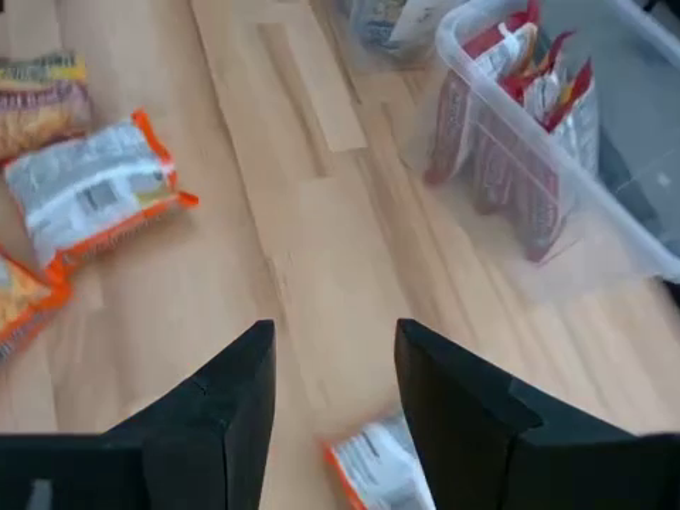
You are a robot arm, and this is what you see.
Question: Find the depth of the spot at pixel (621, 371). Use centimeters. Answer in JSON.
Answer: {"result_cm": 45.3}

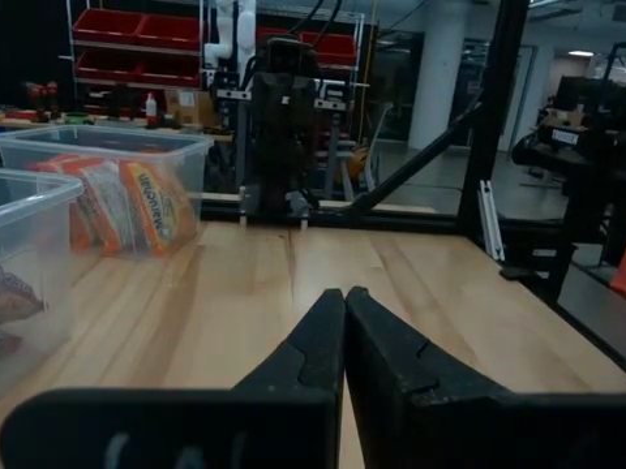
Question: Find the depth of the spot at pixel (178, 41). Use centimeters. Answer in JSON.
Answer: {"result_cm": 403.8}

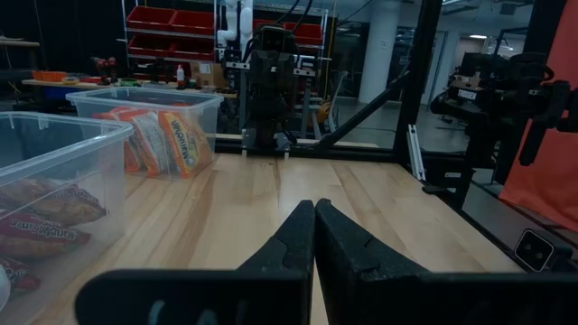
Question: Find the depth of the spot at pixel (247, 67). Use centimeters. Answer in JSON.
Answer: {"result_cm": 57.3}

